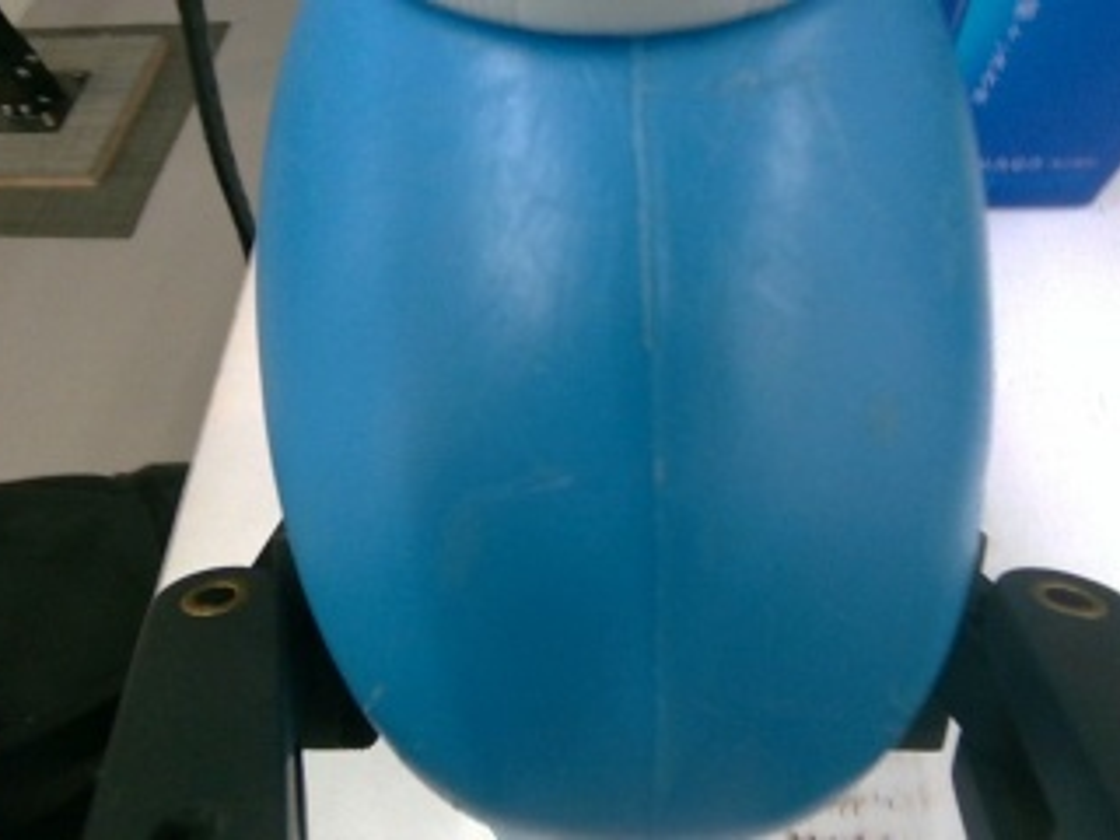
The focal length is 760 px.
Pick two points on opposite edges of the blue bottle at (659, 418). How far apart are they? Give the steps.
Actual size ≈ 5.8 cm
Edges: (267, 418), (985, 418)
Size in the image = 985 - 267 = 718 px
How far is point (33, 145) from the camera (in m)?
1.428
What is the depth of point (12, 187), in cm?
141.4
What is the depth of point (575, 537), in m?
0.057
